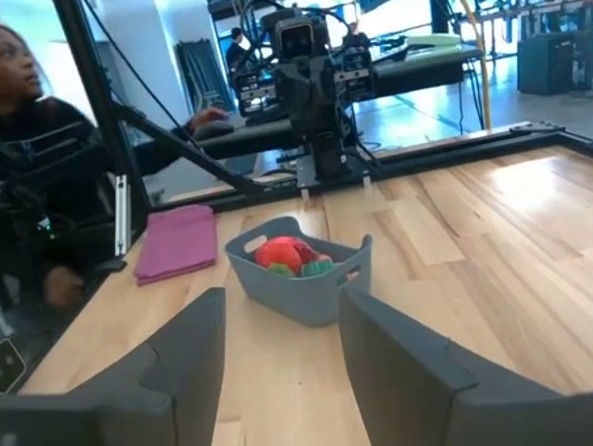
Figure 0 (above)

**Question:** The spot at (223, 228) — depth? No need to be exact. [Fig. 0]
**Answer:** The depth at the spot at (223, 228) is 700 millimetres.

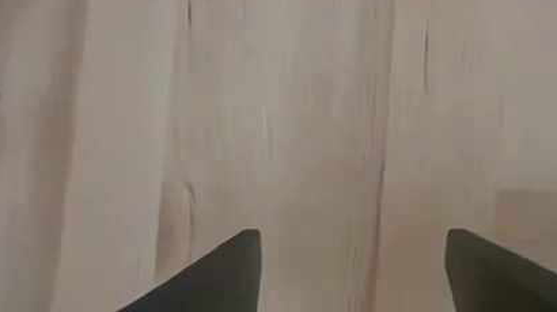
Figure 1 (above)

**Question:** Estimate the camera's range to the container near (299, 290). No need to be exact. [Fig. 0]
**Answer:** Along the camera's viewing axis, the container near (299, 290) is 393 millimetres out.

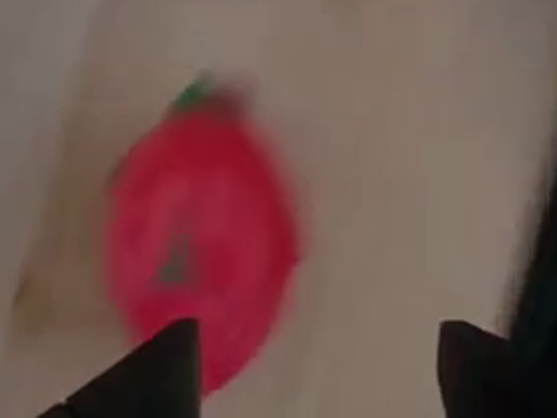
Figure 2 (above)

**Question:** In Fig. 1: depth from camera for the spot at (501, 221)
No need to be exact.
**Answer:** The spot at (501, 221) appears at a camera distance of 173 millimetres.

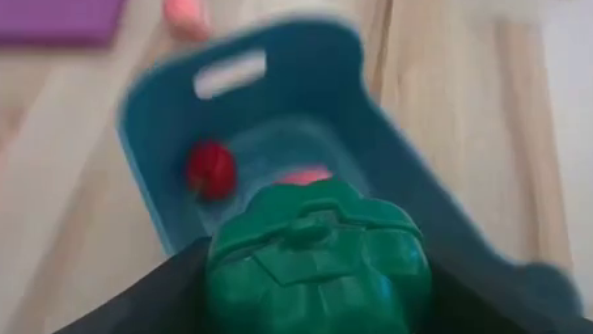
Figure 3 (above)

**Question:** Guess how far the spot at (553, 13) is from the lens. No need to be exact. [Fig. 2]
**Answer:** The depth of the spot at (553, 13) is 227 millimetres.

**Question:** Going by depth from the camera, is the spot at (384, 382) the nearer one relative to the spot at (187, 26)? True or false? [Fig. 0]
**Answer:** True.

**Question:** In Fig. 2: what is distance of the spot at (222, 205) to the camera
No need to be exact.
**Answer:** The distance from the camera to the spot at (222, 205) is 149 millimetres.

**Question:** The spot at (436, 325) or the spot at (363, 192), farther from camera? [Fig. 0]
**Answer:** Of the two, the spot at (436, 325) and the spot at (363, 192), the farther is the spot at (363, 192).

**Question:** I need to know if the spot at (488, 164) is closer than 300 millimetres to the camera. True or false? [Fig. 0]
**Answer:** False.

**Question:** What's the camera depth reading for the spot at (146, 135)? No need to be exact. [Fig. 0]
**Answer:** The camera's distance to the spot at (146, 135) comes out to 785 millimetres.

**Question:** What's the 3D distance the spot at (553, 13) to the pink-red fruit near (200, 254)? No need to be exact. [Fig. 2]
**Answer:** The real-world distance between the spot at (553, 13) and the pink-red fruit near (200, 254) is approximately 157 millimetres.

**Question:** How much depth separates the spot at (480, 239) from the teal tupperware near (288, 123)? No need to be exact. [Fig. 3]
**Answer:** Relative to the spot at (480, 239), the teal tupperware near (288, 123) is further back by 55 millimetres.

